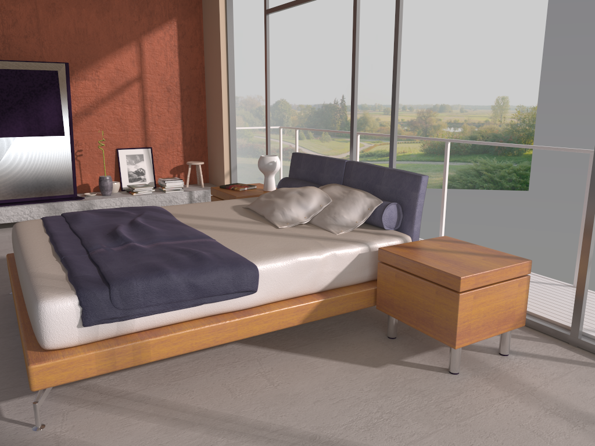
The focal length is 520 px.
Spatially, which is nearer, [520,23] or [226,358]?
[226,358]

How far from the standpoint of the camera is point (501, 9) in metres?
21.2

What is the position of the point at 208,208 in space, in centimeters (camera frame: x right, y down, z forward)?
(-72, -12, 418)

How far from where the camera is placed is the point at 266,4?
5761 mm

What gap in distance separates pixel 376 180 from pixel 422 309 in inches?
48.5

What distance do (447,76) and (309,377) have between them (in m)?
21.7

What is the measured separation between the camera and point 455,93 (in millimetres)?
22221

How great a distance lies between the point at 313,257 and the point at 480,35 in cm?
2167

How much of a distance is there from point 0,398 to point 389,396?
6.20 ft

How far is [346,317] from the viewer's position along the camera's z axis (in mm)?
3456

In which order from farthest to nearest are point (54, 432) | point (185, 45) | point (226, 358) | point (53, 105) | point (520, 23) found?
point (520, 23) > point (185, 45) > point (53, 105) > point (226, 358) > point (54, 432)

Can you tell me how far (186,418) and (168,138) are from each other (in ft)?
17.4

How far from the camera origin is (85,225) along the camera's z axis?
11.4 ft

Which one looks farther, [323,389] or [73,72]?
[73,72]

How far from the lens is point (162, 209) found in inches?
160

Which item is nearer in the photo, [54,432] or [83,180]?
[54,432]

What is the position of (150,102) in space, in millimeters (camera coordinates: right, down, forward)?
(-1952, -1604, 6854)

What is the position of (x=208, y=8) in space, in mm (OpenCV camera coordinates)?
(-1177, -2834, 6801)

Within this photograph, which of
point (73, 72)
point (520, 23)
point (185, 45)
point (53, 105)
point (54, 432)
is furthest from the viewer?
point (520, 23)

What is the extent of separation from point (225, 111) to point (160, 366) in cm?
460

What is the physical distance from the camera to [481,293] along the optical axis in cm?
264

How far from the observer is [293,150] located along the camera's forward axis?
23.8 m

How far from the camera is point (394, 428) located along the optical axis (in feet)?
7.46
